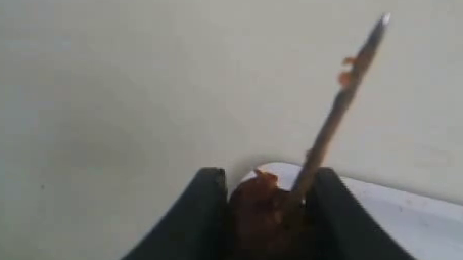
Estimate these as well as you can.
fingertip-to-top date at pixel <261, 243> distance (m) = 0.020
